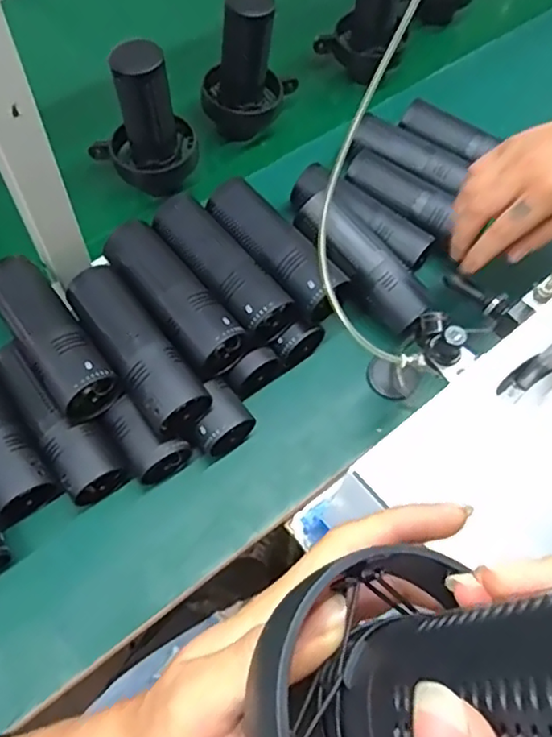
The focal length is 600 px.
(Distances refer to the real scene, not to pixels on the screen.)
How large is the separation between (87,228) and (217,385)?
34.7cm

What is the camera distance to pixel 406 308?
23.77 inches

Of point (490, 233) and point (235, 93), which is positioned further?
point (235, 93)

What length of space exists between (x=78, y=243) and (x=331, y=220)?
246 millimetres

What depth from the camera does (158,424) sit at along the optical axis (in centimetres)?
48.5

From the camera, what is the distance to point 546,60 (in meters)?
0.881

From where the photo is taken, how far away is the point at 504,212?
0.512 metres

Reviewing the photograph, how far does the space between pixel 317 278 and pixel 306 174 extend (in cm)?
18.9

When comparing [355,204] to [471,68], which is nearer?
[355,204]

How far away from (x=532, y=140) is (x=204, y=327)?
0.314 meters

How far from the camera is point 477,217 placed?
0.520 metres

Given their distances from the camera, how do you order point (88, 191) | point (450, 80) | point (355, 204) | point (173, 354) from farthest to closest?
point (450, 80), point (88, 191), point (355, 204), point (173, 354)

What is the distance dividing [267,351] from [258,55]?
0.353 m

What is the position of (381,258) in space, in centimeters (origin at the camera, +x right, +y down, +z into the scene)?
(10.5, -11.0, 60.6)

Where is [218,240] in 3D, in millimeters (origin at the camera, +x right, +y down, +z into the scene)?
(-55, -122, 572)

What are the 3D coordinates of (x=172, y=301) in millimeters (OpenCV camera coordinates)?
(-91, -59, 524)

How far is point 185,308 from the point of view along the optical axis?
523mm

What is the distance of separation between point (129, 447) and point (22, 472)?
91mm

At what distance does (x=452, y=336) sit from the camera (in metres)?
0.491

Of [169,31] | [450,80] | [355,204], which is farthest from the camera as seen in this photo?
[169,31]

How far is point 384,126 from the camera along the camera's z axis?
0.713 metres

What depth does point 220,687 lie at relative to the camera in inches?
7.63

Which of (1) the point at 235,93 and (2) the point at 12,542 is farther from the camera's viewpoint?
(1) the point at 235,93
